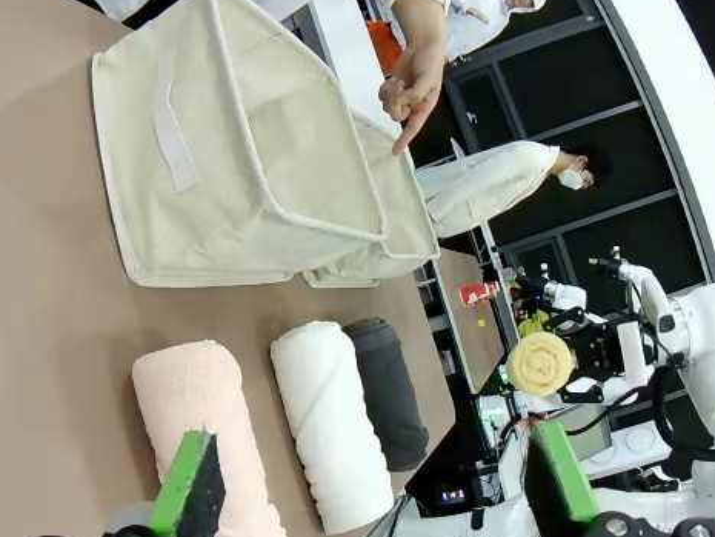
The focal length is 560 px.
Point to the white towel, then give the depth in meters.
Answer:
(331, 425), 0.524 meters

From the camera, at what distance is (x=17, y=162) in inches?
12.95

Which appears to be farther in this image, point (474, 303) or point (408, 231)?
point (474, 303)

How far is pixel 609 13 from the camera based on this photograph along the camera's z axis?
362.5 cm

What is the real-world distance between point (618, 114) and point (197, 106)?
4.086 m

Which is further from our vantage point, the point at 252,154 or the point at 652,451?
the point at 652,451

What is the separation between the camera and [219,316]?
1.654 ft

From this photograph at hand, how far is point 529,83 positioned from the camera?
3912 millimetres

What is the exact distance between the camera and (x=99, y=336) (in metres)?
0.358

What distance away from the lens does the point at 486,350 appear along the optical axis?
2.430 meters

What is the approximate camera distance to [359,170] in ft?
2.089

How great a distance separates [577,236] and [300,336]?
12.554ft

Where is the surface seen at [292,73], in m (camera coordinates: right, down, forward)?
(-0.073, -0.221, 0.602)

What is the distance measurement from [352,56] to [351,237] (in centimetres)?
106.8

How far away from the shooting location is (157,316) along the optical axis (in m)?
0.423

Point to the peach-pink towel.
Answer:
[249,536]

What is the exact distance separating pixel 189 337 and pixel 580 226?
3.944m

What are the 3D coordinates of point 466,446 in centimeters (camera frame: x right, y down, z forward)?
(41.0, 66.9, 199.7)

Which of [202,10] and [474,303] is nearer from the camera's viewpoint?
[202,10]
